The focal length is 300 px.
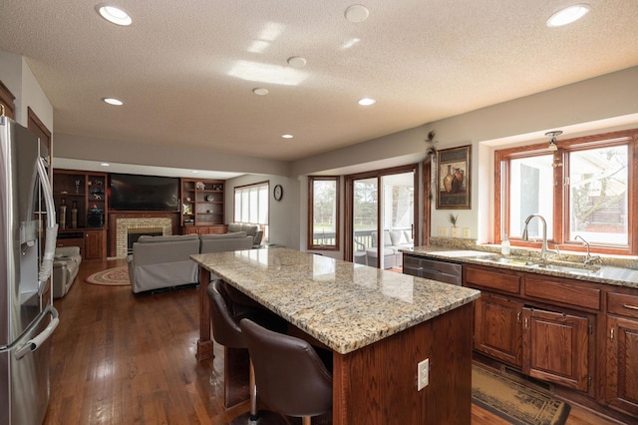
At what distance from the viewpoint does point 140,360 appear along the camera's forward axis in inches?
100

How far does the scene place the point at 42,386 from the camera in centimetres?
170

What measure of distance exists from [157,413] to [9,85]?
7.88 feet

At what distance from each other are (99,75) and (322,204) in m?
4.36

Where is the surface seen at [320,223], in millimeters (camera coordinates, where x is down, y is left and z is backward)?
(241, -31, -6234)

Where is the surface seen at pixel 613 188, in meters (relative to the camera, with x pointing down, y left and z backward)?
(-0.21, -2.50, -2.51)

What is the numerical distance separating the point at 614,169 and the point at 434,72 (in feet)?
5.88

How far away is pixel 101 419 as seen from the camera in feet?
6.02

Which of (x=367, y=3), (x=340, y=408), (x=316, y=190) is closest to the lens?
(x=340, y=408)

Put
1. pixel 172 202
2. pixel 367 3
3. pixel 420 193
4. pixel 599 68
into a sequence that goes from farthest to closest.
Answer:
pixel 172 202 → pixel 420 193 → pixel 599 68 → pixel 367 3

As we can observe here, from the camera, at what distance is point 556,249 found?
265 centimetres

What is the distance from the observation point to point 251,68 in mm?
2213

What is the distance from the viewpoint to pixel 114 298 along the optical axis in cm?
432

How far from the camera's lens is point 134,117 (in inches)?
133

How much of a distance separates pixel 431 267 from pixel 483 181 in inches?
45.3

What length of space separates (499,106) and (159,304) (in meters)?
4.69

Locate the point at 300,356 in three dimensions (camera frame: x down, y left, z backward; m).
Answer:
(0.50, 0.06, -1.03)

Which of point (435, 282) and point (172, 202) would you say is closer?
point (435, 282)

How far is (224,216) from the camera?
32.9ft

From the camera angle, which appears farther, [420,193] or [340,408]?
[420,193]

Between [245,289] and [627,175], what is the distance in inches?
123

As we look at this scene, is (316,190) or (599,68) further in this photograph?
(316,190)

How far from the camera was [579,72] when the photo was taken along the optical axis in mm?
2230
